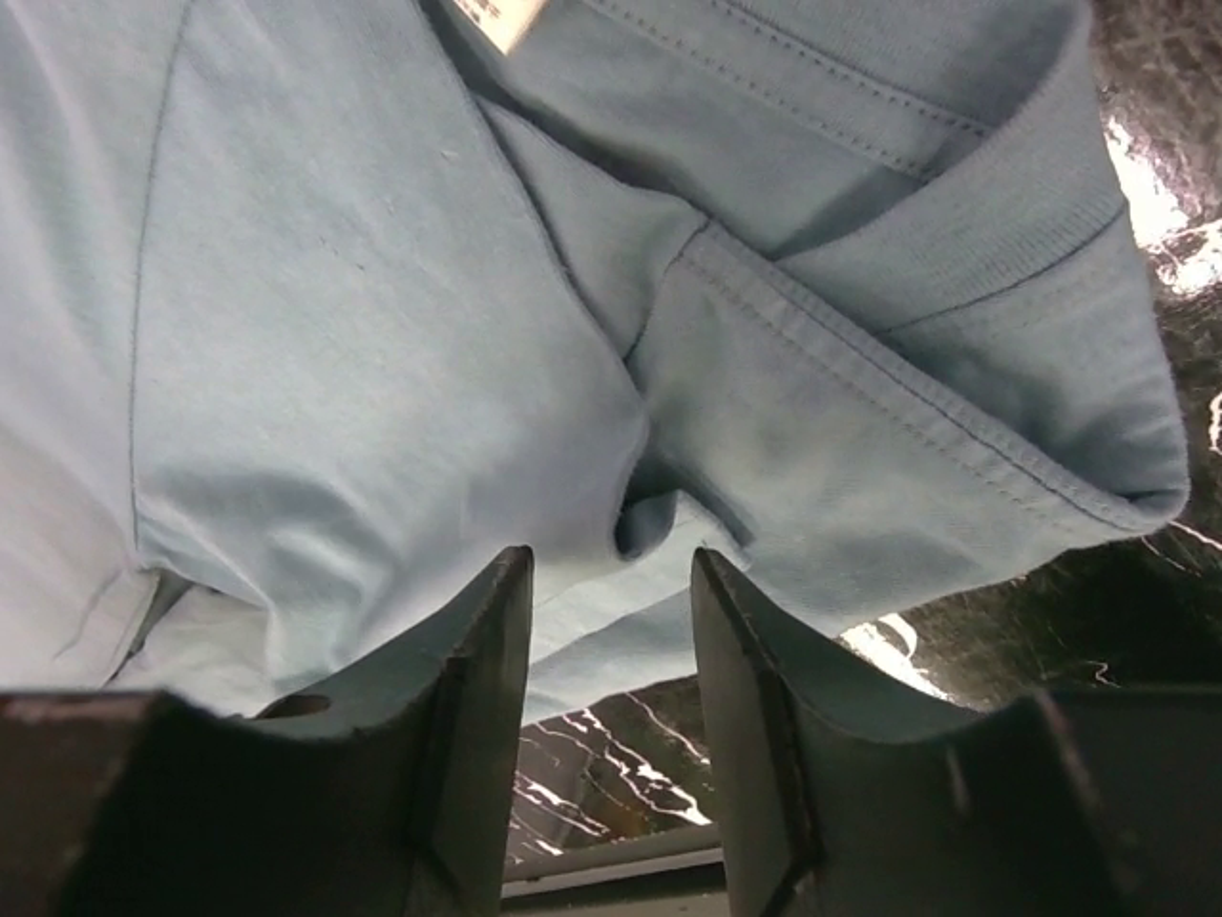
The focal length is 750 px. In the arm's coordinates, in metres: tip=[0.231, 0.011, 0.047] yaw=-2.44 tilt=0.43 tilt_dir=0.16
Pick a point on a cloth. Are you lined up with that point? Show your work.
Cloth: at (379, 300)
Where the gripper would land: (655, 481)
Error right in the image ≈ -0.067 m
Error up in the image ≈ 0.033 m
Image right, in the arm's axes = (cos(yaw), sin(yaw)) = (cos(-2.44), sin(-2.44)) = (-0.764, -0.645)
Image up, in the arm's axes = (-sin(yaw), cos(yaw)) = (0.645, -0.764)
Move = error right * image right + error up * image up = -0.067 * (-0.764, -0.645) + 0.033 * (0.645, -0.764) = (0.072, 0.018) m
New position = tip + move = (0.231, 0.011) + (0.072, 0.018) = (0.303, 0.029) m
Distance to move = sqrt(0.072^2 + 0.018^2) = 0.074 m
Lined up (within 0.02 m)? 0.074 >= 0.02, so no
